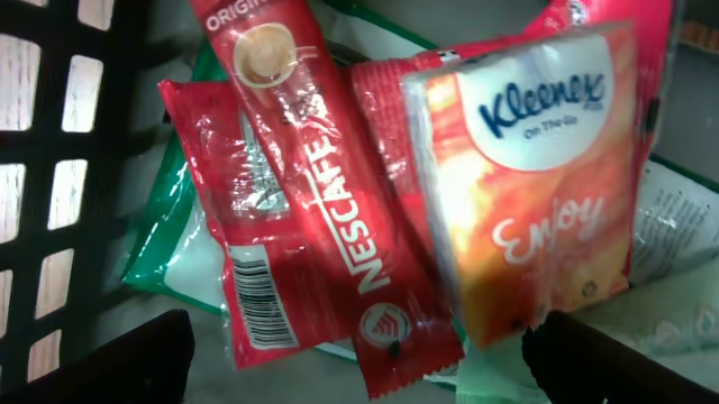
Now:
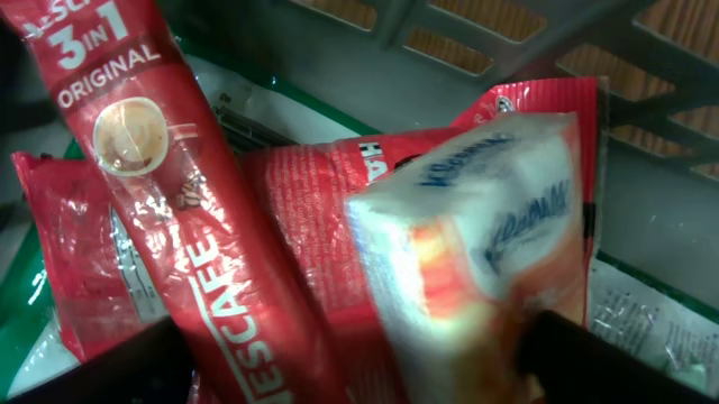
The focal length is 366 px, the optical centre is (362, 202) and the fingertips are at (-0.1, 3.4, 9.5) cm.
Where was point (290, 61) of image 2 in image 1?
out of view
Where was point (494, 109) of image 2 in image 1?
[565, 12]
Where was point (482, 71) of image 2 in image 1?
out of view
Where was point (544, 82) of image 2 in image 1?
out of view
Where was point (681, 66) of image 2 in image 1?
out of view
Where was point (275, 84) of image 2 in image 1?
[356, 10]
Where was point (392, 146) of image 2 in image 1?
[468, 51]
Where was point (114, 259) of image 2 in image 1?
[244, 160]
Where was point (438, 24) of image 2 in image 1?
out of view
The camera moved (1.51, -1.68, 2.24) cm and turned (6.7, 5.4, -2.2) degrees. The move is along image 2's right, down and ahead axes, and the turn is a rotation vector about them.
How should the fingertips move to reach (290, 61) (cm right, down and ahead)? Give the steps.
In image 1: out of view, so can't triangulate
Depth ≈ 12.0 cm
Right of the camera = (x - centre x) · depth / focal length = (290 - 362) · 12.0 / 366 = -2.4 cm
Down from the camera = (y - centre y) · depth / focal length = (61 - 202) · 12.0 / 366 = -4.6 cm
From the fingertips = (right, down, depth) - fingertips = (-2.4, -4.6, 12.0) - (-0.1, 3.4, 9.5) = (-2.3, -8.0, 2.5) cm
Between the fingers? no
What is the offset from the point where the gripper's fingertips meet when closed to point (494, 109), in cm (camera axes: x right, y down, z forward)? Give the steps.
In image 1: (565, 12)
Lens distortion: small
Corrected for the turn = (565, 12) rotated by (-6.7, -5.4, 2.2) degrees = (519, 77)
Shift in y = 77 - 109 = -32 px
Pixels from centre = 77 - 202 = -125 px
Depth = (focal length · move down - pixels from centre · move ahead) / shift = (366 · (-1.68) - (-125) · 2.24) / (-32) = (-614.88 - (-280)) / (-32) = -334.88 / (-32) = 10.5 cm
Right of the camera = (x - centre x) · depth / focal length = (494 - 362) · 10.5 / 366 = 3.8 cm
Down from the camera = (y - centre y) · depth / focal length = (109 - 202) · 10.5 / 366 = -2.7 cm
From the fingertips = (right, down, depth) - fingertips = (3.8, -2.7, 10.5) - (-0.1, 3.4, 9.5) = (3.9, -6.1, 1.0) cm
Between the fingers? no
